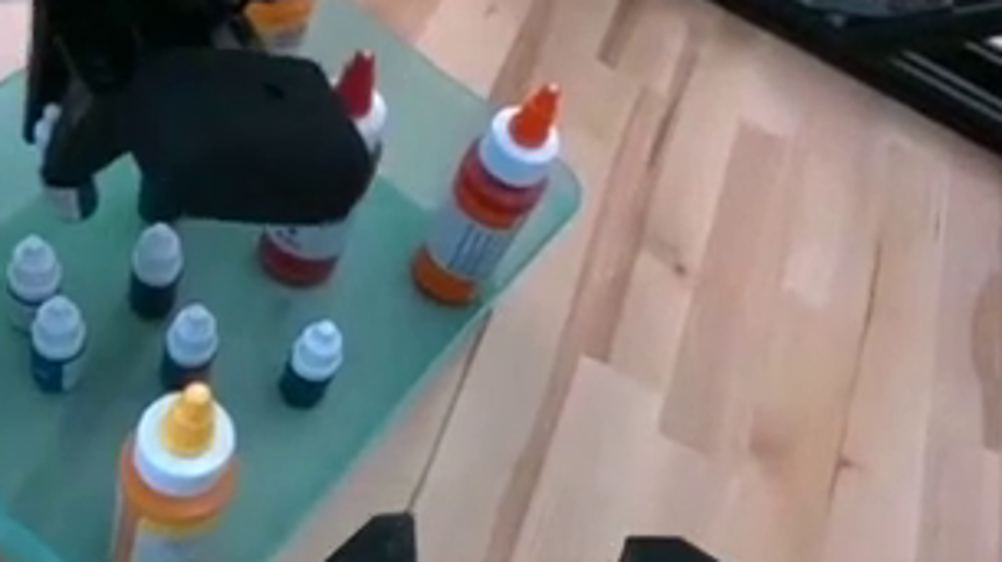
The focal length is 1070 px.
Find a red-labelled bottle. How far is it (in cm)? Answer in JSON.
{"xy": [501, 179], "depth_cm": 39.9}
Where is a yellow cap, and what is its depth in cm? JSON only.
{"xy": [185, 425], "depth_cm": 29.0}
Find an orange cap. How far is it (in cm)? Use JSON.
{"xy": [537, 113], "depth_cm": 38.2}
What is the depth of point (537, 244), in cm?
44.5
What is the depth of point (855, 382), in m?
0.52
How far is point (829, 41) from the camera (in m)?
0.63
